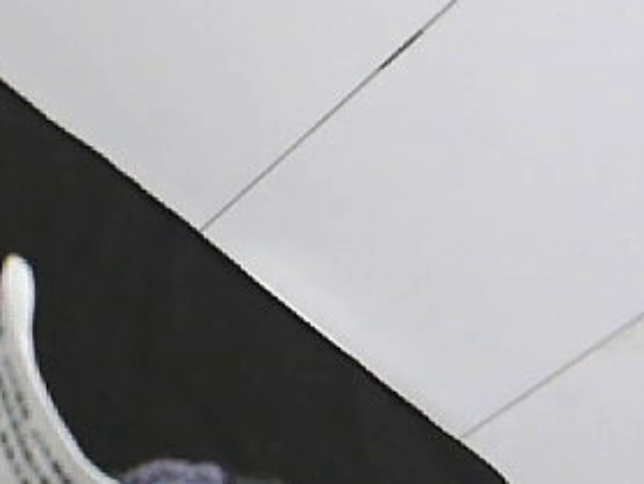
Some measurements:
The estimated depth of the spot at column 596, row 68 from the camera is 104.7 centimeters.
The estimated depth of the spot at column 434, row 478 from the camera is 111.4 centimeters.
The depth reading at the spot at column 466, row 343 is 120.1 centimeters.
